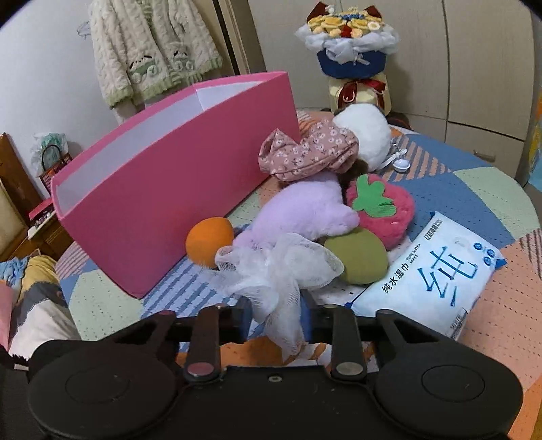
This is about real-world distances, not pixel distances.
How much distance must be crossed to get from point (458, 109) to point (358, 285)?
0.866m

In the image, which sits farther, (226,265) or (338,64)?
(338,64)

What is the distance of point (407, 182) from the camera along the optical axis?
0.791ft

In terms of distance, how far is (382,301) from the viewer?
146mm

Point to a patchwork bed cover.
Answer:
[474,189]

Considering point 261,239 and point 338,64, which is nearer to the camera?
point 261,239

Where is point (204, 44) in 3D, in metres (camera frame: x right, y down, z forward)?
(-0.302, -0.846, 0.828)

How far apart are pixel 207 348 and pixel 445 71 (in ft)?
3.095

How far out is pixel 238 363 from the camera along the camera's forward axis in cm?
15.4

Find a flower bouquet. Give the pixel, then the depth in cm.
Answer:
[349, 36], 44.6 cm

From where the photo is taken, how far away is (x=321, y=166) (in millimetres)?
191

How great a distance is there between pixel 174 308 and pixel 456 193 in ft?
0.991

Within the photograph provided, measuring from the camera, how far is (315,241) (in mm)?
179

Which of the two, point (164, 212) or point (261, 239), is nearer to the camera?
point (261, 239)

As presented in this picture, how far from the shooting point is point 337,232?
0.543ft

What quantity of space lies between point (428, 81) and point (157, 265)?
3.010 feet

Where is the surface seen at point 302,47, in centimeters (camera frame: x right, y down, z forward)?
(10.4, -69.7, 72.1)

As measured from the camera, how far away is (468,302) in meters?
0.121

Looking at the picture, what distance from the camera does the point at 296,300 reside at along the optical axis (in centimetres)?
13.1
